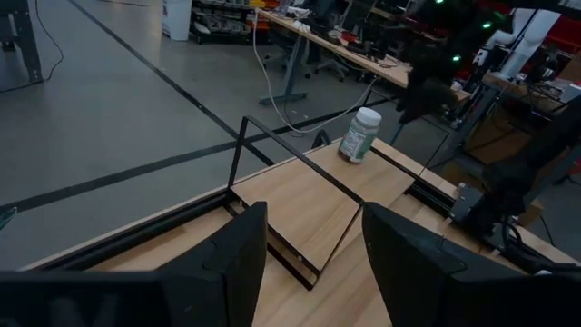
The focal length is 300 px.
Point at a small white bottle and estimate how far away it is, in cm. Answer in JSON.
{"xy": [358, 139], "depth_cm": 63.2}
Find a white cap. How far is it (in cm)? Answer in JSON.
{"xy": [368, 114], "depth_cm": 62.0}
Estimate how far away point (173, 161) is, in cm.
201.8
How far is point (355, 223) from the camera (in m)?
0.504
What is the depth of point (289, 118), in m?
3.050
